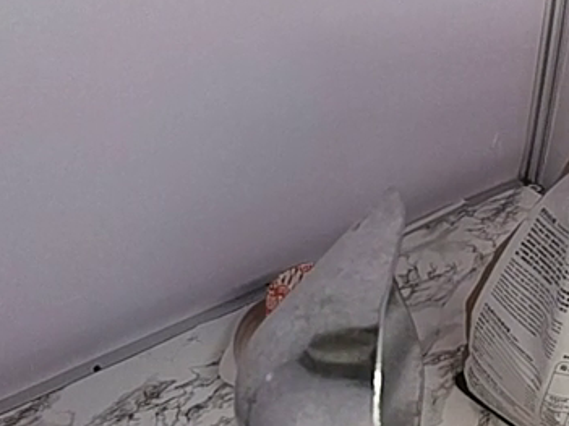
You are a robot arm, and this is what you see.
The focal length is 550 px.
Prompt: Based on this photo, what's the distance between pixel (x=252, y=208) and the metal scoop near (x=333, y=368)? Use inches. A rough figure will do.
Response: The distance is about 23 inches.

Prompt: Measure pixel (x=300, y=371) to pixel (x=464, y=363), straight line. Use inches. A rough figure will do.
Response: Around 20 inches, point to point.

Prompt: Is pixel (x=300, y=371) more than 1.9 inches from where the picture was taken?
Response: Yes

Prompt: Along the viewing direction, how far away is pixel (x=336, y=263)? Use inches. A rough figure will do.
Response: 5 inches.

